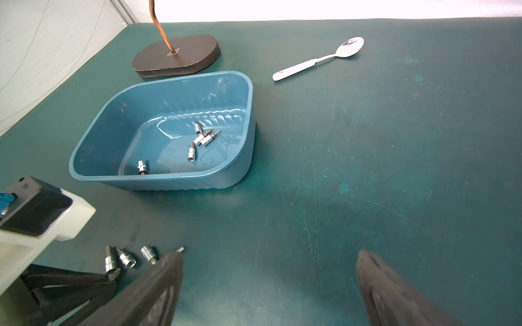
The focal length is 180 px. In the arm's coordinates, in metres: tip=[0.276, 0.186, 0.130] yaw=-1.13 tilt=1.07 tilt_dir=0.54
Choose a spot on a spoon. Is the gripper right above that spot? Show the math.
Spoon: at (352, 45)
Spot straight below the gripper: (288, 281)
Offset right in the image ≈ 0.152 m
Offset up in the image ≈ 0.371 m
Image right, in the arm's axes = (cos(yaw), sin(yaw)) = (cos(-1.13), sin(-1.13)) = (0.427, -0.904)
Image up, in the arm's axes = (-sin(yaw), cos(yaw)) = (0.904, 0.427)
Move = offset right × image right + offset up × image up = 0.152 × (0.427, -0.904) + 0.371 × (0.904, 0.427) = (0.400, 0.021) m
New position = tip + move = (0.276, 0.186) + (0.400, 0.021) = (0.676, 0.207) m
Length of the move = √(0.400² + 0.021²) = 0.401 m
Lined up (within 0.02 m)? 0.401 ≥ 0.02, so no
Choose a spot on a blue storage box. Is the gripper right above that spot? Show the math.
Blue storage box: at (142, 127)
Spot straight below the gripper: (288, 281)
Offset right in the image ≈ -0.257 m
Offset up in the image ≈ 0.229 m
Image right, in the arm's axes = (cos(yaw), sin(yaw)) = (cos(-1.13), sin(-1.13)) = (0.427, -0.904)
Image up, in the arm's axes = (-sin(yaw), cos(yaw)) = (0.904, 0.427)
Move = offset right × image right + offset up × image up = -0.257 × (0.427, -0.904) + 0.229 × (0.904, 0.427) = (0.097, 0.330) m
New position = tip + move = (0.276, 0.186) + (0.097, 0.330) = (0.373, 0.516) m
Length of the move = √(0.097² + 0.330²) = 0.344 m
Lined up (within 0.02 m)? 0.344 ≥ 0.02, so no
